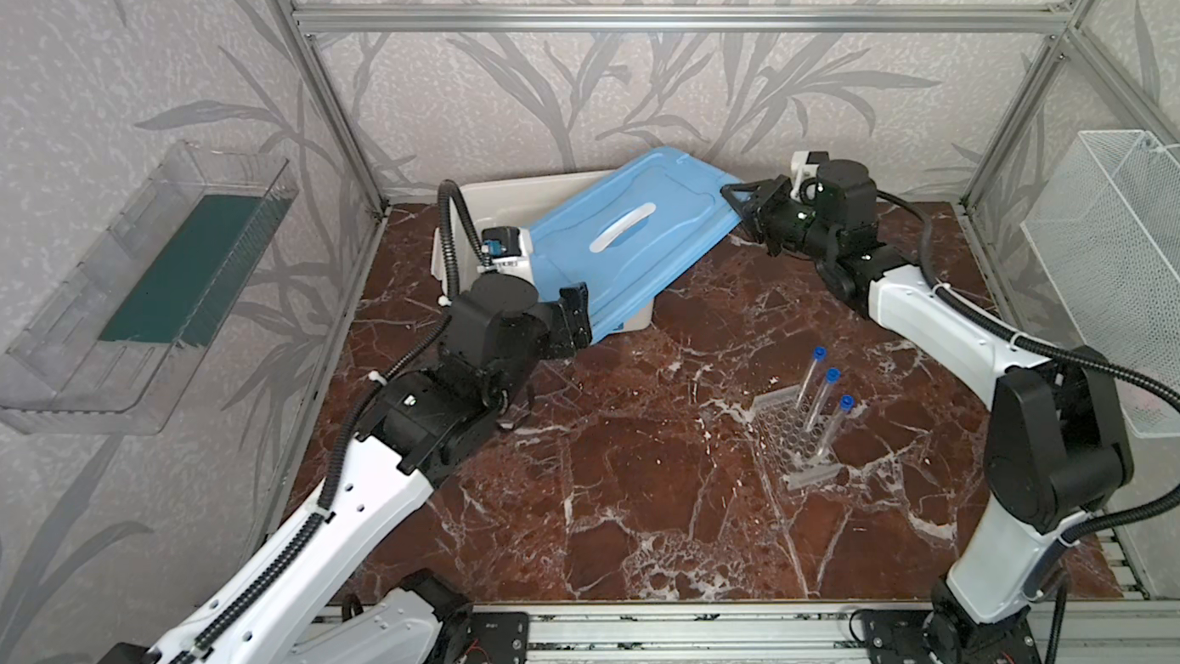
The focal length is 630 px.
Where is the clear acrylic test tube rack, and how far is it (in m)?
(807, 458), 0.902 m
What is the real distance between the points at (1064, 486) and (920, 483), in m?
0.435
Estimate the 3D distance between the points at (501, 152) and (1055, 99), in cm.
97.1
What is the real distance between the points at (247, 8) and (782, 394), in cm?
95.4
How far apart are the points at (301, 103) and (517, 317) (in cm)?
75.1
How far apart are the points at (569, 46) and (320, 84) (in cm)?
41.5
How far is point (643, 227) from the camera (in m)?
0.888
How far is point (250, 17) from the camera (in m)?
0.892
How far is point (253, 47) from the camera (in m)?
0.906
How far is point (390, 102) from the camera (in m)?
1.103
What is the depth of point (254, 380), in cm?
91.2
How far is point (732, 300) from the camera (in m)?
1.089
